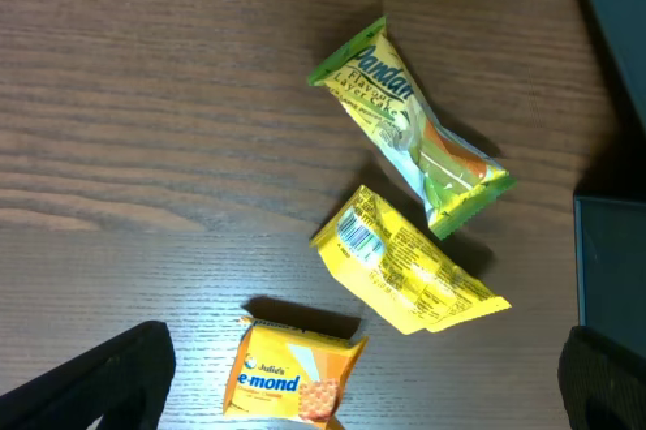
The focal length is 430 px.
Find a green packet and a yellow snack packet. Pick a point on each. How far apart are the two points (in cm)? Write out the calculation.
Green packet: pixel (455, 176), depth ≈ 22.8 cm
Yellow snack packet: pixel (384, 261), depth ≈ 23.0 cm
Difference across the image ≈ 5.9 cm
Depth difference = 23.0 − 22.8 = 0.2 cm
Total distance = √(difference across the image² + depth difference²) = √(5.9² + 0.2²) = 5.9 cm
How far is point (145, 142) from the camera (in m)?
0.24
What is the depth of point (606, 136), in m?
0.27
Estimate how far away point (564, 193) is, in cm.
27.0
